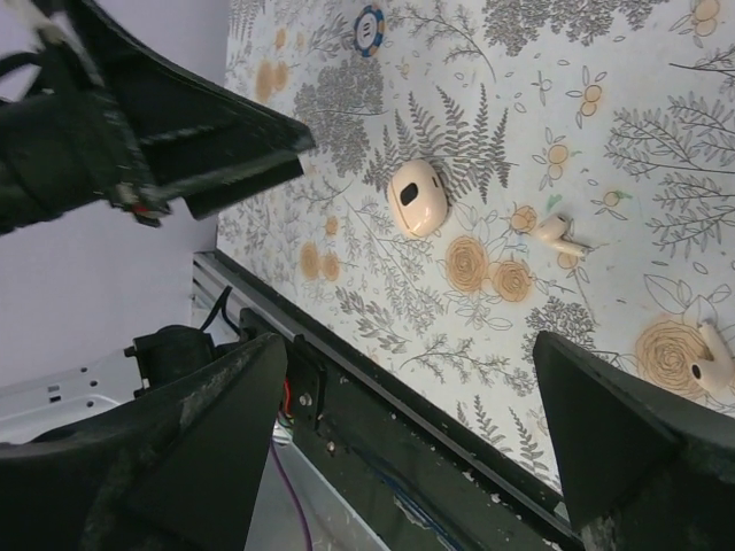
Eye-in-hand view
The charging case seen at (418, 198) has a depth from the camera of 34.9 centimetres.
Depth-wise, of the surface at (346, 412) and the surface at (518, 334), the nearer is the surface at (518, 334).
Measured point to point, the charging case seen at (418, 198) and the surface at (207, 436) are 27.4 centimetres apart.
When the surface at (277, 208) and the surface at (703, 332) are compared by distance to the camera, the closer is the surface at (703, 332).
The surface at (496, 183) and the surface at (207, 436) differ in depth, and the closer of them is the surface at (207, 436).
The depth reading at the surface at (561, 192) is 27.9 centimetres.
